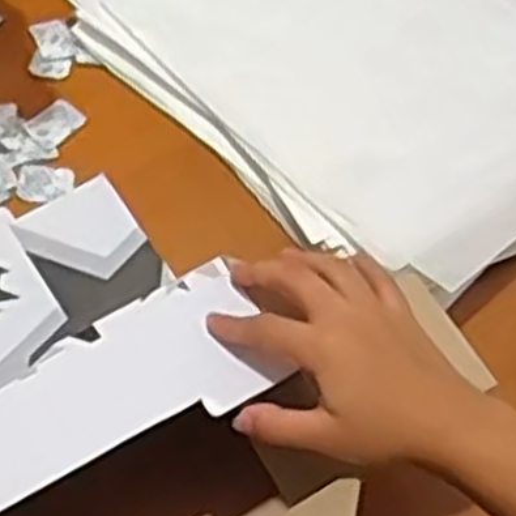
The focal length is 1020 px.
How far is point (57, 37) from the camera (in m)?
0.76
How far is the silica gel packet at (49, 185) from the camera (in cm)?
71.2
